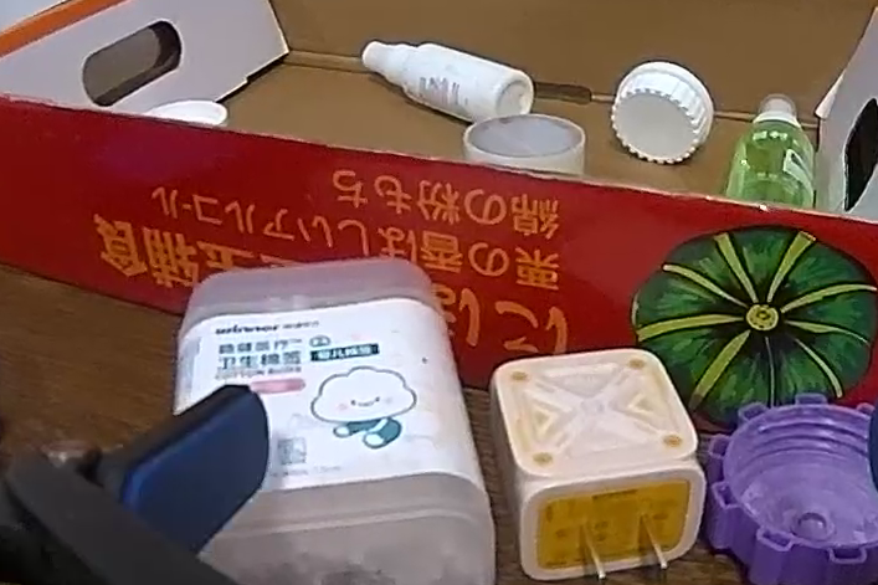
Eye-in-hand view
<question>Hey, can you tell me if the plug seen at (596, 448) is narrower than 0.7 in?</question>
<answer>No</answer>
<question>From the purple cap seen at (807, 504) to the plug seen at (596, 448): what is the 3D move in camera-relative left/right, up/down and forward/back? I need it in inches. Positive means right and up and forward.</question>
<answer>-1.8, 0.5, 0.0</answer>
